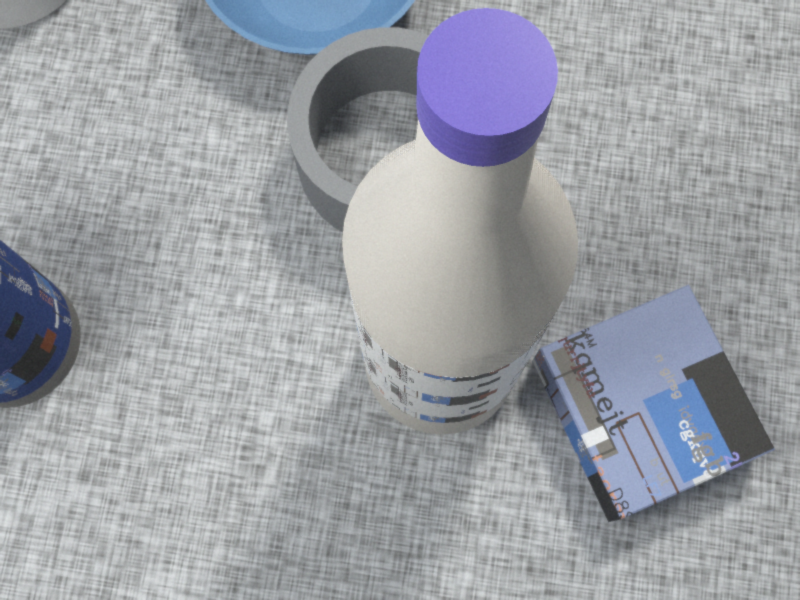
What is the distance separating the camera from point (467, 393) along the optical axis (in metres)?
0.388

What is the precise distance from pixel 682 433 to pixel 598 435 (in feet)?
0.126

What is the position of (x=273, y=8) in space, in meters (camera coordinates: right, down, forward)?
(-0.069, -0.158, 0.556)

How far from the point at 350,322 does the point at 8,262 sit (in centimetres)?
16.6

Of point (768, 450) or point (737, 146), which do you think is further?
point (737, 146)

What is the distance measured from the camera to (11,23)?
55.0 centimetres

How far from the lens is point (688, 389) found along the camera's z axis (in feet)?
1.552

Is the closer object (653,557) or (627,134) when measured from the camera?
(653,557)

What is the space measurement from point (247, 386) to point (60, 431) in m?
0.093

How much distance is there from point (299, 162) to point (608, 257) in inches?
6.47

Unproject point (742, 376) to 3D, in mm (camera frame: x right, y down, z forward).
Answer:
(169, 38, 506)

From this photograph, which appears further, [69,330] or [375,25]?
[375,25]

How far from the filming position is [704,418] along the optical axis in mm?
469

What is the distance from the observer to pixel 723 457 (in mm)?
465

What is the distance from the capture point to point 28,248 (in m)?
0.525

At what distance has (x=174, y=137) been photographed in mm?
541

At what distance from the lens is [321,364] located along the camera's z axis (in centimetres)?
50.9

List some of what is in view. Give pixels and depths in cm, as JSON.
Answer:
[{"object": "bottle", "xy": [462, 230], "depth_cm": 27.2}]
